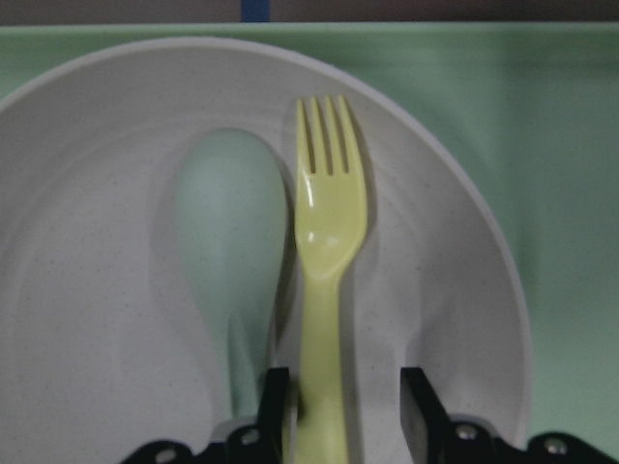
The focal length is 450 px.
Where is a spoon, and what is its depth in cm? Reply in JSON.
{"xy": [230, 198], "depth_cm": 14.6}
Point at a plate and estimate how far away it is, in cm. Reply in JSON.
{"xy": [108, 362], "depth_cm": 16.3}
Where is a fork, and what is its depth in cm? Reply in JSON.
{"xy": [332, 202], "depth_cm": 15.1}
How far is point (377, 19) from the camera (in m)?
0.158
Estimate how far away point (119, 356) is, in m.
0.162
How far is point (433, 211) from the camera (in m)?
0.144
